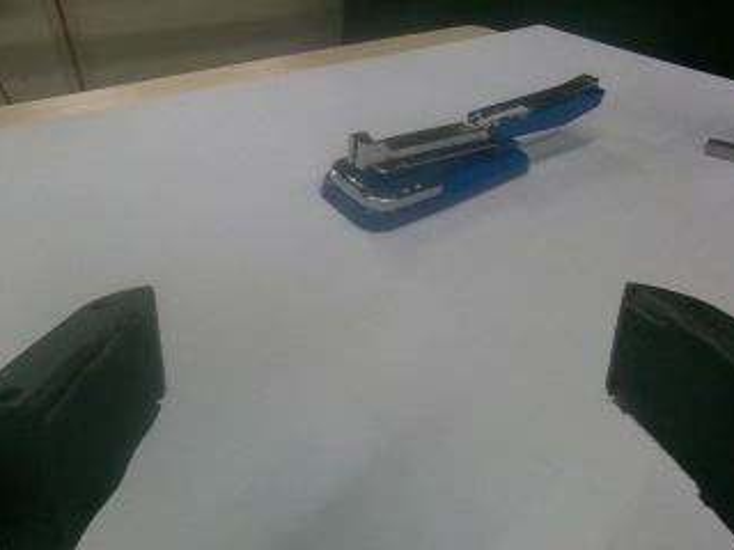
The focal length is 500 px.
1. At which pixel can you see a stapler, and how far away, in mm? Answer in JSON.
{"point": [464, 156], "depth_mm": 299}
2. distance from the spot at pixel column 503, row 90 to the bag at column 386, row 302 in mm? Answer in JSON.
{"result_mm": null}
